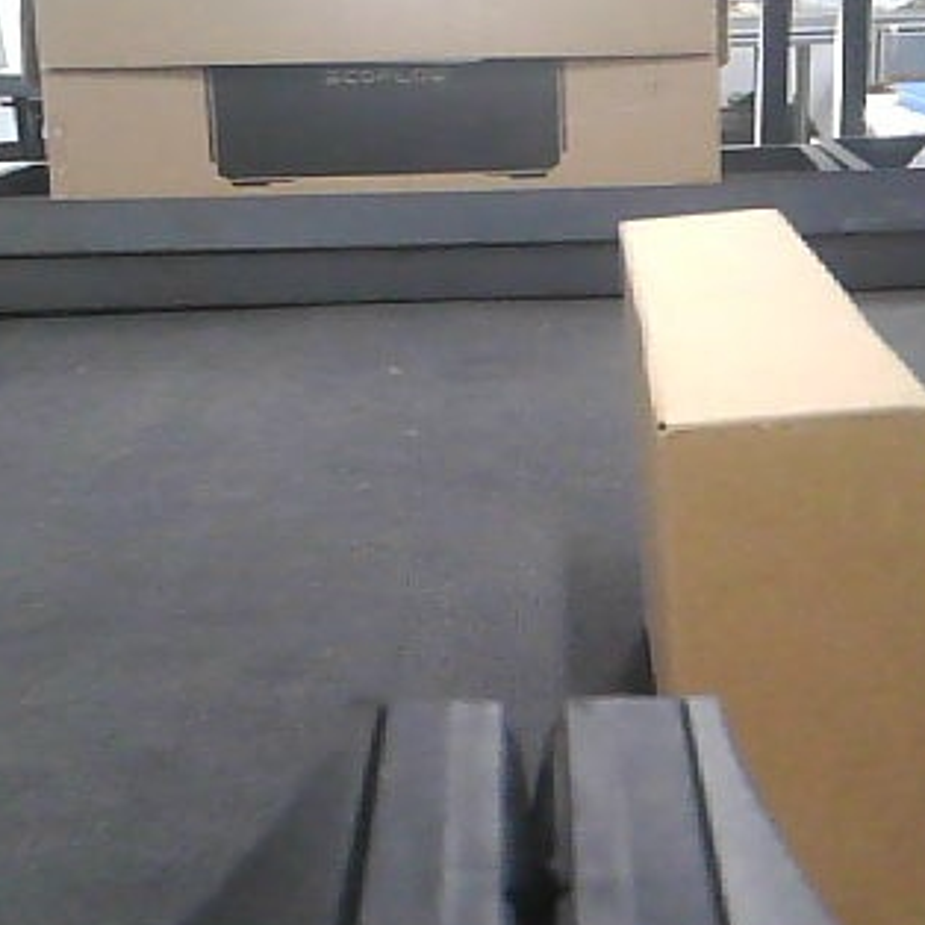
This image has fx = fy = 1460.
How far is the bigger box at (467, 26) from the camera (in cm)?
102.7
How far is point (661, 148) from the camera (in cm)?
103.1
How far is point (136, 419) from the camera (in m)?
0.82
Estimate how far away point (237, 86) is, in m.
1.04
